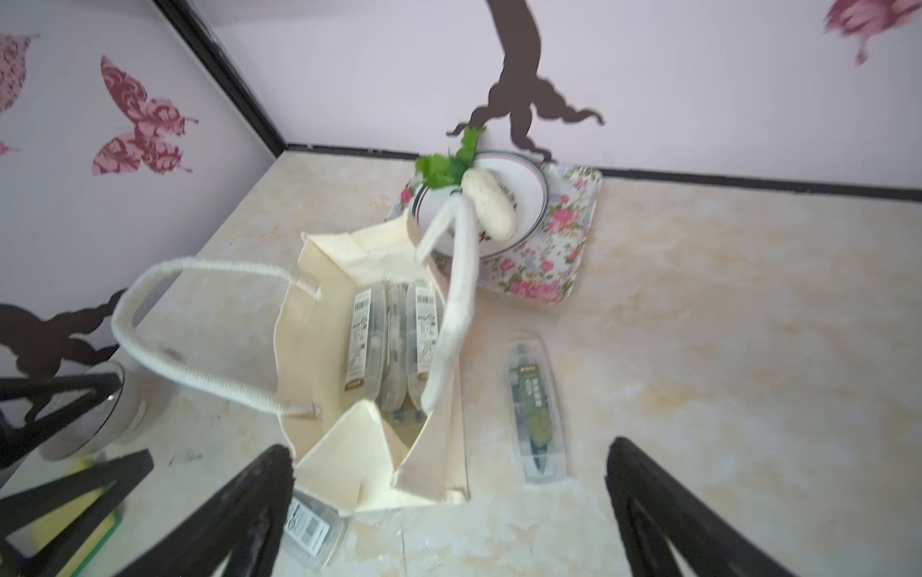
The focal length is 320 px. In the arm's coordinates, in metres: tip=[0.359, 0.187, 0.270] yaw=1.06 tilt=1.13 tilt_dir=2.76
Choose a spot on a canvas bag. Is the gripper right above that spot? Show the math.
Canvas bag: at (343, 475)
Where the gripper would land: (522, 517)
Offset right in the picture ≈ -0.127 m
Offset up in the picture ≈ 0.020 m
Picture right, in the arm's axes = (cos(yaw), sin(yaw)) = (cos(1.06), sin(1.06)) = (0.489, 0.872)
Picture up, in the arm's axes = (-sin(yaw), cos(yaw)) = (-0.872, 0.489)
Move = offset right · picture right + offset up · picture up = -0.127 · (0.489, 0.872) + 0.020 · (-0.872, 0.489) = (-0.080, -0.101) m
New position = tip + move = (0.359, 0.187) + (-0.080, -0.101) = (0.279, 0.086) m
Length of the move = √((-0.080)² + (-0.101)²) = 0.129 m
Lined up (within 0.02 m)? 0.129 ≥ 0.02, so no
